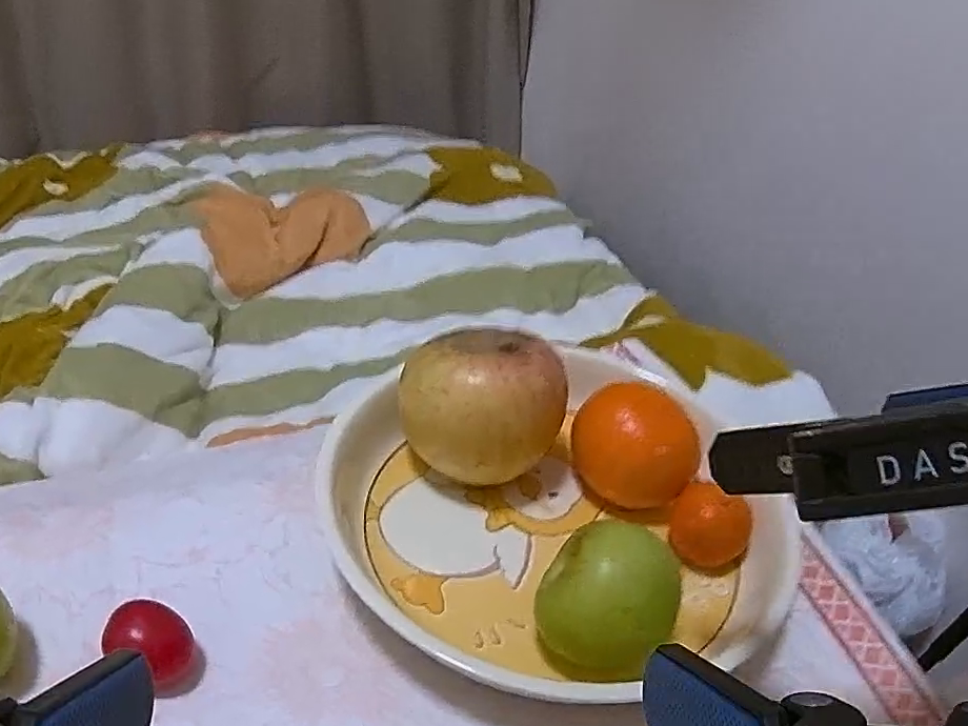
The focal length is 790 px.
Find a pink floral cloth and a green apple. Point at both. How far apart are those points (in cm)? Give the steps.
Pink floral cloth: at (291, 723), depth: about 26.6 cm
Green apple: at (605, 600), depth: about 25.4 cm
Difference across the image: about 11.5 cm
Depth difference = 26.6 - 25.4 = 1.2 cm
Total distance = sqrt(difference across the image^2 + depth difference^2) = sqrt(11.5^2 + 1.2^2) = 11.6 cm
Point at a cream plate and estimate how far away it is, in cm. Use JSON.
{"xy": [346, 471], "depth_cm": 32.5}
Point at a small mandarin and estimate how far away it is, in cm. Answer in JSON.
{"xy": [709, 523], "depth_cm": 30.6}
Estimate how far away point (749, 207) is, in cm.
86.8
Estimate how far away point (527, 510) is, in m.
0.34
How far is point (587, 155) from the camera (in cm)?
116.2
